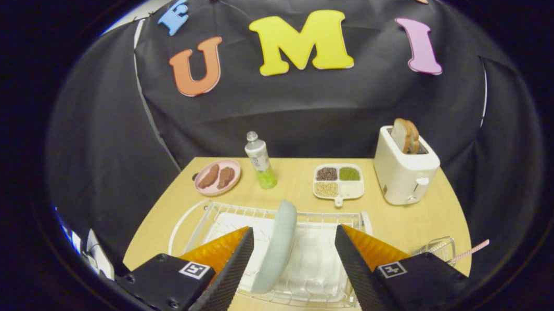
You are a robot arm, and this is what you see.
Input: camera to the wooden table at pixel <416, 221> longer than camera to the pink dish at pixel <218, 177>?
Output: no
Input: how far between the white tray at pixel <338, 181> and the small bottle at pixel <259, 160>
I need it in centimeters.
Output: About 27.3 centimeters, straight-line.
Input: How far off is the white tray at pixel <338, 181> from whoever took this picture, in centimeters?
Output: Somewhere near 53.3 centimeters.
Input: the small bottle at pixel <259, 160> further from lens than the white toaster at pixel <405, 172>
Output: yes
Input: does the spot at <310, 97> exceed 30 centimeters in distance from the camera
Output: yes
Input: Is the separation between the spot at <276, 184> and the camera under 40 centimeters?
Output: no
